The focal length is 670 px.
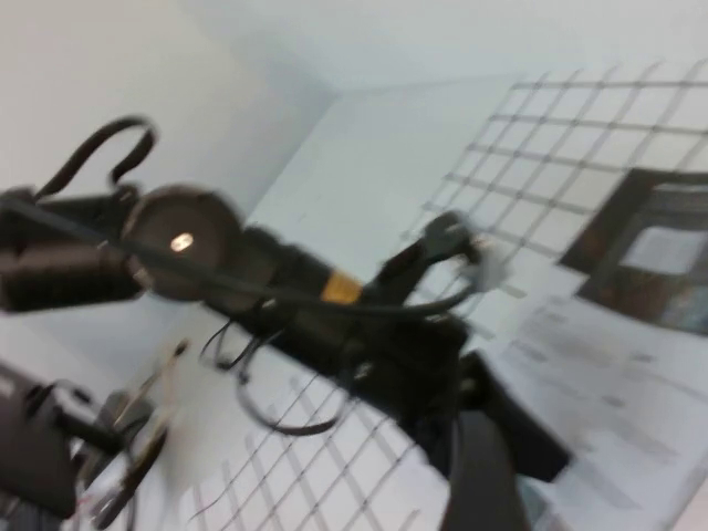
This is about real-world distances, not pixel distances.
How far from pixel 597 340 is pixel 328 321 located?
165mm

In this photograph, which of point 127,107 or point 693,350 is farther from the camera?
point 127,107

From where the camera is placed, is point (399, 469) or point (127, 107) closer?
point (399, 469)

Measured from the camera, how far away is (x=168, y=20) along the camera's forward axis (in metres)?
1.128

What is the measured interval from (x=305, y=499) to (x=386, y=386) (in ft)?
0.789

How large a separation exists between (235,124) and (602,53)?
2.658 ft

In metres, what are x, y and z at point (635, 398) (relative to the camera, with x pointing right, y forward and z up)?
(0.147, 0.350, -0.062)

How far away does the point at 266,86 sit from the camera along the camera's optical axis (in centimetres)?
122.2

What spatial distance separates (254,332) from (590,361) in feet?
0.636

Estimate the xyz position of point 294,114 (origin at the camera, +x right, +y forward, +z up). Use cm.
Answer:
(-10.7, 125.7, 31.0)

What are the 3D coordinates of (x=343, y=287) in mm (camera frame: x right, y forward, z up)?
(-5, 373, -4)

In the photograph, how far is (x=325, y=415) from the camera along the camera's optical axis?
60.9 centimetres

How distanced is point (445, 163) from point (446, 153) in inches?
0.69

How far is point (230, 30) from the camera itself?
1.164 meters

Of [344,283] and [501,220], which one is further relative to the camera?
[501,220]

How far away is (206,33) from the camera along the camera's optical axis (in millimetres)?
1155

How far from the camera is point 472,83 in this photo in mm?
736

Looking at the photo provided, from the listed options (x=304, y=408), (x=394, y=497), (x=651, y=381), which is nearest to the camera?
(x=651, y=381)

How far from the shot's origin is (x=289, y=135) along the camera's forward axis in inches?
50.01

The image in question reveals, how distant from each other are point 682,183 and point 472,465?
1.262ft

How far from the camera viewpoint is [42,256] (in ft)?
1.064

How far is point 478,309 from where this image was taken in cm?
50.4

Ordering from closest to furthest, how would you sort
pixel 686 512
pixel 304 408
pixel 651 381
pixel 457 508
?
pixel 457 508
pixel 686 512
pixel 651 381
pixel 304 408
